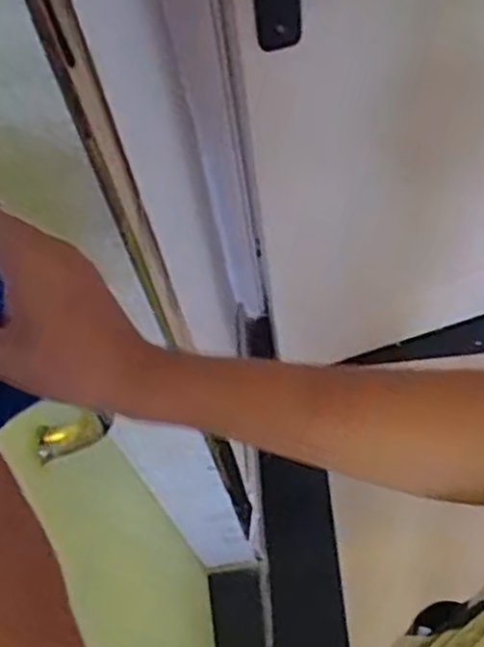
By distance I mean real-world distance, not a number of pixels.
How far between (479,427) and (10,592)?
0.253 meters

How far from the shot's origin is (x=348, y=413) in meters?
0.404

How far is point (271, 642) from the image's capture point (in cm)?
129.2

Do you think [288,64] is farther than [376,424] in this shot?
Yes

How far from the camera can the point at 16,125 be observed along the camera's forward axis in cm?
44.6

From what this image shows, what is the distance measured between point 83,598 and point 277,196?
2.496 feet

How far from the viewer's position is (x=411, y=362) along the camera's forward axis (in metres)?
1.555

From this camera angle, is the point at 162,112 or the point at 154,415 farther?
the point at 162,112

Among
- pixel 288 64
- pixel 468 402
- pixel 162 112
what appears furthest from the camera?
pixel 162 112

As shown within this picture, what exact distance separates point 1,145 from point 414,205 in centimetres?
97.9

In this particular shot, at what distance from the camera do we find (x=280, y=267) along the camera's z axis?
1.421 metres

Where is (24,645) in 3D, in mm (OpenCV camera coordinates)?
(-101, 152, 342)

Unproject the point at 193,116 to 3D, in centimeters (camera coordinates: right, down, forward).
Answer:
(-6.3, -29.8, 115.9)

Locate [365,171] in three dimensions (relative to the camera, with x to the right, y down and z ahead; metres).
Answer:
(0.211, -0.246, 1.248)

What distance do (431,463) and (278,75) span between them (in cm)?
79.4

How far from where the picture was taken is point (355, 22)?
0.955m

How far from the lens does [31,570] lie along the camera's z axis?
361mm

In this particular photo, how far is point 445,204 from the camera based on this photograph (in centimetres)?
132.5

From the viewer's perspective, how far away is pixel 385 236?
4.548 feet

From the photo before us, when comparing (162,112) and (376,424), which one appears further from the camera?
(162,112)

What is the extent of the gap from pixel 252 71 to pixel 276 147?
152mm

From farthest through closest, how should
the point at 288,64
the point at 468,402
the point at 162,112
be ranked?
the point at 162,112 → the point at 288,64 → the point at 468,402

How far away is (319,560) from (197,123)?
2.586 ft
